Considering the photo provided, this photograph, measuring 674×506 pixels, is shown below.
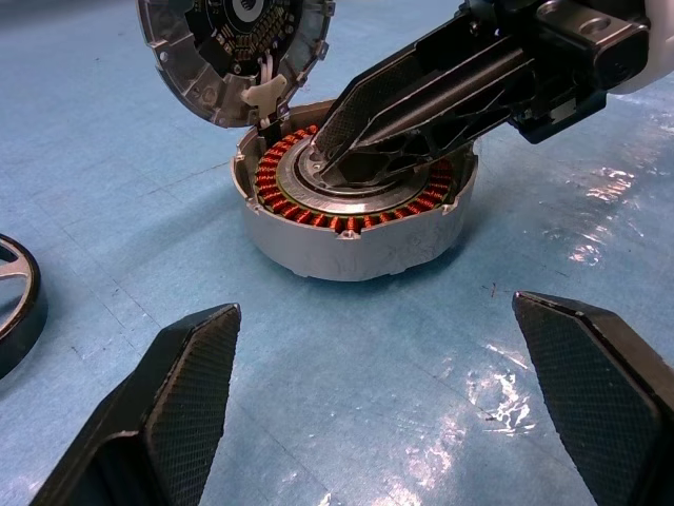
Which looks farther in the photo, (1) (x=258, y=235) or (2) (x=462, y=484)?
(1) (x=258, y=235)

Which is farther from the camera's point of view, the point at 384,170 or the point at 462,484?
the point at 384,170

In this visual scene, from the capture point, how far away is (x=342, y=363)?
0.143 meters

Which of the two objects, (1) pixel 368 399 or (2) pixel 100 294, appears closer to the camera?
(1) pixel 368 399

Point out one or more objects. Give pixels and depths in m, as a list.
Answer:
- housing (353, 216): 0.144 m

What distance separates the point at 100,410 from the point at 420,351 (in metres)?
0.105

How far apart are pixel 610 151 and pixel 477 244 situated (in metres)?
0.118

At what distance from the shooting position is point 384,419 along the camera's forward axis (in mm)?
129

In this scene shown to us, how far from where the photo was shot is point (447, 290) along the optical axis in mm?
164

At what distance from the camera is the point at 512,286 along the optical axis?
6.51 inches

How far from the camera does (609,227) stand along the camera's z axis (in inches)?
7.41

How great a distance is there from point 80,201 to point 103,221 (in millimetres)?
24

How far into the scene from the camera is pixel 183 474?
0.071m

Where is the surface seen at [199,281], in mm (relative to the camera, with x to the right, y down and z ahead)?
(-56, 10, 170)

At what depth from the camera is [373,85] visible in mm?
143

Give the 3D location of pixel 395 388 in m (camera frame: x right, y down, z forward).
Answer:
(0.019, 0.043, 0.136)

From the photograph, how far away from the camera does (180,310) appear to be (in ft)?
0.523
